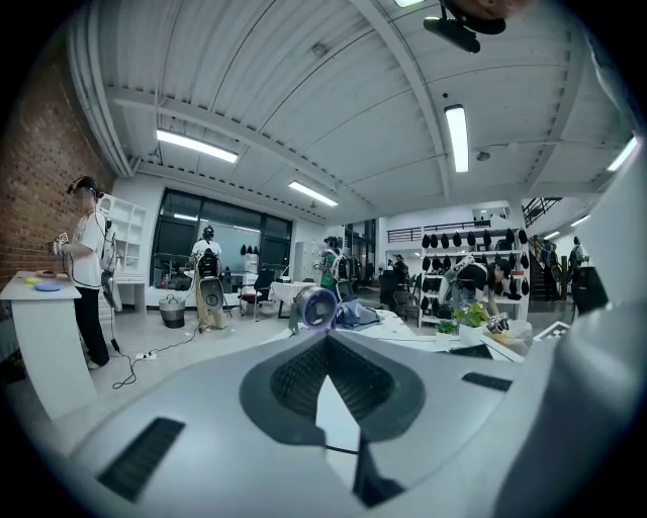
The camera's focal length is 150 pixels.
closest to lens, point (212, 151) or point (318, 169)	point (212, 151)
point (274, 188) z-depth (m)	3.32
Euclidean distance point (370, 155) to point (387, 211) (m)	2.00
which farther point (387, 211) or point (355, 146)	point (387, 211)
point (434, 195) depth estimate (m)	3.01
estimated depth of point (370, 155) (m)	2.12
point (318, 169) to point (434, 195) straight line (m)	2.74
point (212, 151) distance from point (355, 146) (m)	2.04
